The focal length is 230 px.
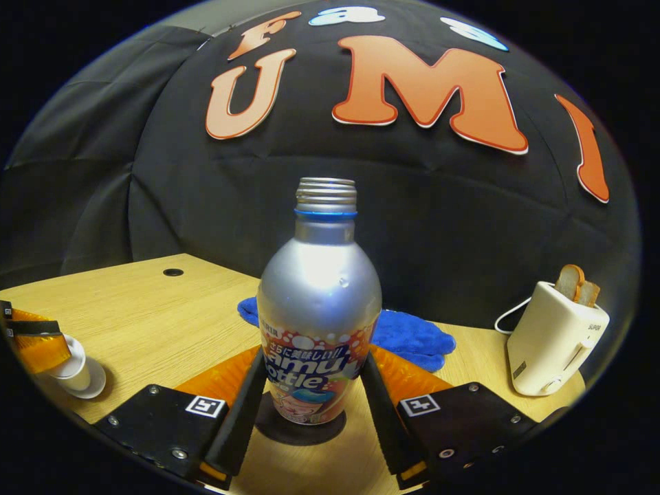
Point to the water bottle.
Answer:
(319,324)

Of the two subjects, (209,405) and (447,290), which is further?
(447,290)

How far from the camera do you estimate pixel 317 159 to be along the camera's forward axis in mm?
381

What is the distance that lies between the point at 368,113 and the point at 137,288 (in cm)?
55.9

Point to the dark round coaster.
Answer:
(298, 431)

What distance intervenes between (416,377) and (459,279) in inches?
12.32

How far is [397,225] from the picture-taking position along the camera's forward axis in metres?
0.36

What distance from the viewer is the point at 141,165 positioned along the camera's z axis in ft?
1.79

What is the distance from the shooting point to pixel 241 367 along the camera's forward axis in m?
0.10

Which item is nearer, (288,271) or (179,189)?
(288,271)

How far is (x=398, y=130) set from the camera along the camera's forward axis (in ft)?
1.02

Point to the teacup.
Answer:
[74, 372]

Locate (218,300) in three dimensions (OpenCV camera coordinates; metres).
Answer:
(-0.186, 0.102, 0.328)

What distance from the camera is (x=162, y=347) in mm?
175

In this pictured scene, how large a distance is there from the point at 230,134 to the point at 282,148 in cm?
16.4

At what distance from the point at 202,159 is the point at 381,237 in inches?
19.56

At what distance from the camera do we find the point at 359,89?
30.2 centimetres

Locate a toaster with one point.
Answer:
[553, 340]

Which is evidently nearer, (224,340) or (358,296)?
(358,296)

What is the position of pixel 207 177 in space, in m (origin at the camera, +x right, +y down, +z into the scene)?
(-0.308, -0.206, 0.477)

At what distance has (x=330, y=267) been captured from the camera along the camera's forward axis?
0.291ft
